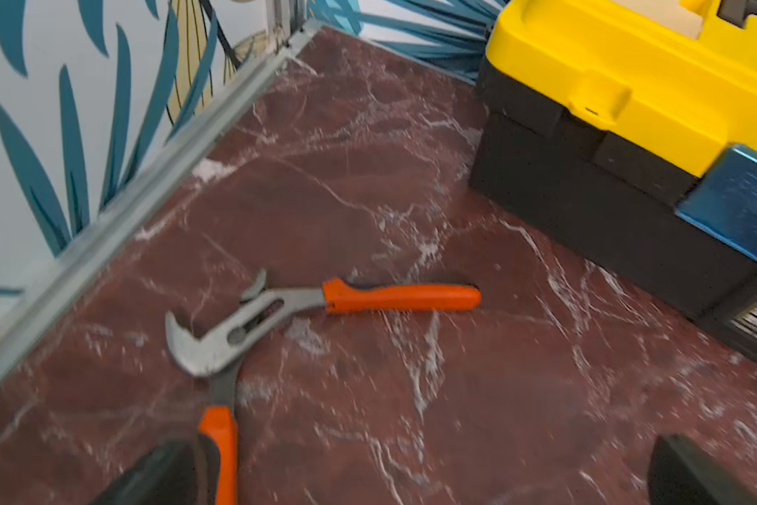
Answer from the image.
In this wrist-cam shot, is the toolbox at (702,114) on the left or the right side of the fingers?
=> right
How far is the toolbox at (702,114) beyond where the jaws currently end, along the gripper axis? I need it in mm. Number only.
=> 186
